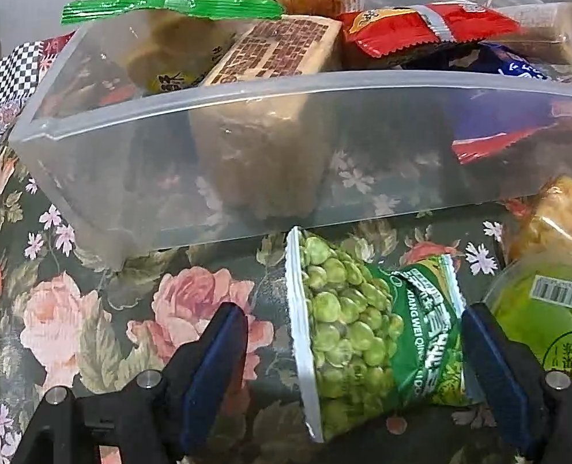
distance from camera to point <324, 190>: 12.1cm
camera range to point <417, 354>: 8.8cm
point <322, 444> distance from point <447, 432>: 4.0cm
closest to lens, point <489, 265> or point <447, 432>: point <447, 432>
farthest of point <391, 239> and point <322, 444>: point <391, 239>
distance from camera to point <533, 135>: 10.4cm
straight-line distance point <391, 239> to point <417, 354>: 5.7cm
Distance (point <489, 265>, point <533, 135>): 5.5cm
